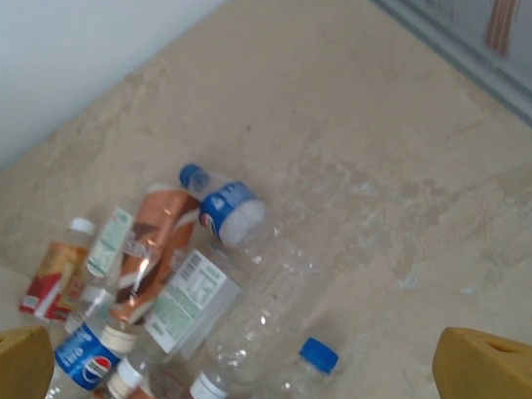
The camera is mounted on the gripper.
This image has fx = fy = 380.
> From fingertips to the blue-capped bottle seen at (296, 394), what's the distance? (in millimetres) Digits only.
284
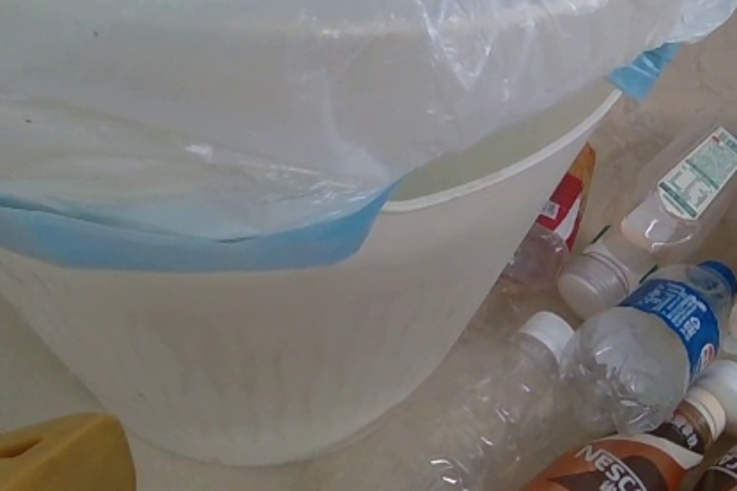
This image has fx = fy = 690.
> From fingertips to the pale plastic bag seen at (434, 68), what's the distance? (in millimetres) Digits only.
55
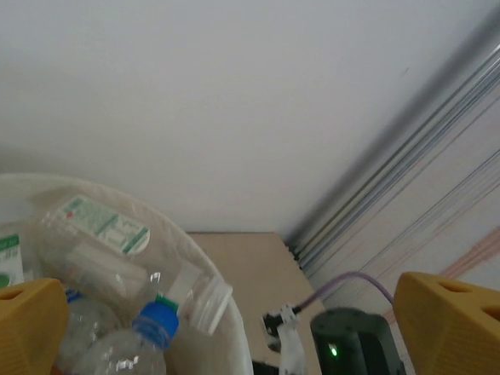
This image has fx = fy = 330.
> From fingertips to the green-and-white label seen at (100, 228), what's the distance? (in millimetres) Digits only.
192
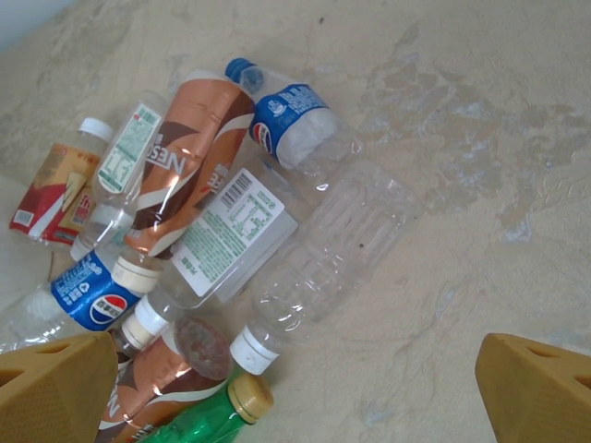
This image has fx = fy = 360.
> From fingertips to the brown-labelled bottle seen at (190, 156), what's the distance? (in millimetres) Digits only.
186
